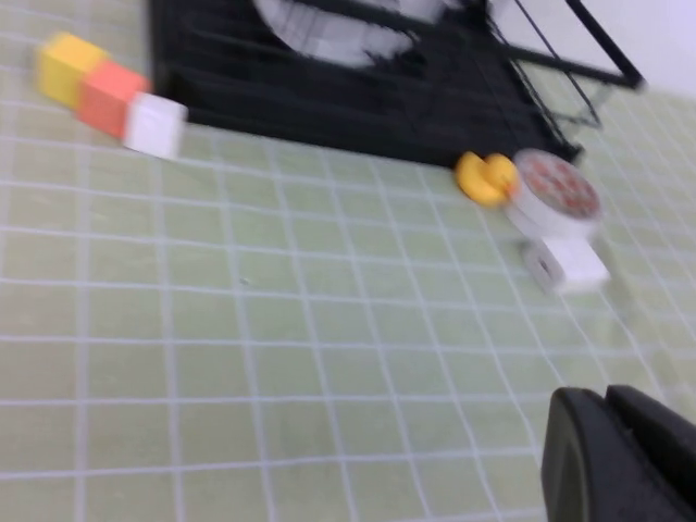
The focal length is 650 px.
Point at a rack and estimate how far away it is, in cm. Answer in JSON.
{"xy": [452, 95], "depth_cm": 67.8}
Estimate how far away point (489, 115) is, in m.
0.68
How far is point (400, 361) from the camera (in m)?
0.45
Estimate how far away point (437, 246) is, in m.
0.55
